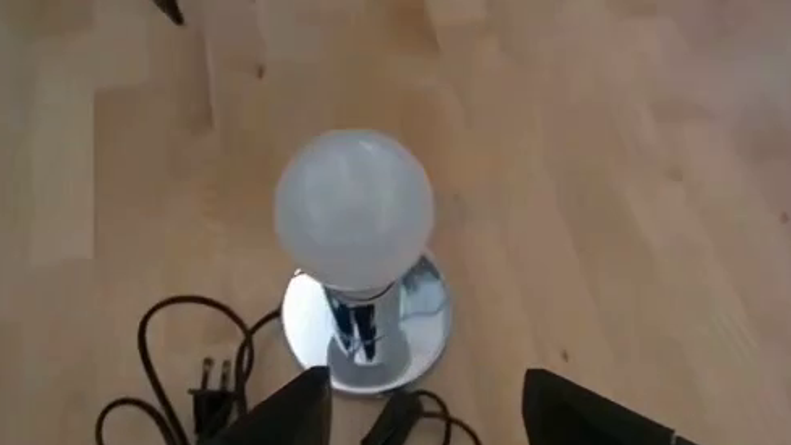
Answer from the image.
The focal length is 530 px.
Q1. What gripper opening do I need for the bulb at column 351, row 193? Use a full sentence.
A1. The span of the bulb at column 351, row 193 from edge to edge is 5.6cm.

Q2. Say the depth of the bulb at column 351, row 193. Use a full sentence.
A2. The range from the camera to the bulb at column 351, row 193 is 17.6cm.

